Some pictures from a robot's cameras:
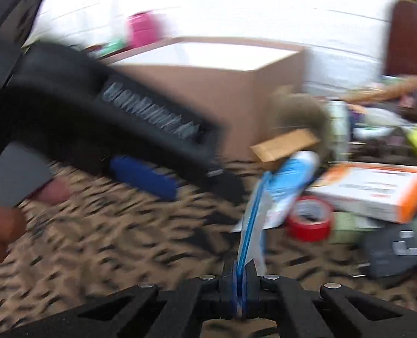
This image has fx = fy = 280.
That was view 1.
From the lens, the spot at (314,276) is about 21.3 centimetres away.
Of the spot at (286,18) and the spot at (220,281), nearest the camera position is the spot at (220,281).
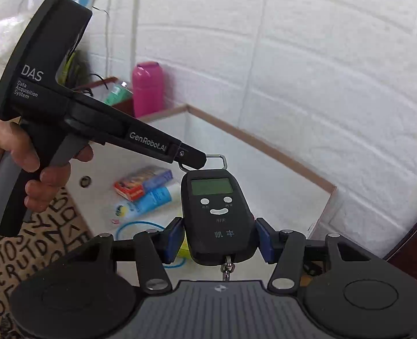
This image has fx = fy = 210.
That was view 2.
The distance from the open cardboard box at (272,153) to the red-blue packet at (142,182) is 20.8 centimetres.
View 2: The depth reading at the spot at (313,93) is 24.0 centimetres.
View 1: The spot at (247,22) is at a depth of 51.3 centimetres.
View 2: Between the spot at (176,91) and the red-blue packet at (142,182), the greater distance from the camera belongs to the spot at (176,91).
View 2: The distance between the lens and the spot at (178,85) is 39.8 centimetres.
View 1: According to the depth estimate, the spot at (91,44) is 75.6 centimetres from the camera.
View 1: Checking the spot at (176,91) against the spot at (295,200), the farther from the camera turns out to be the spot at (176,91).
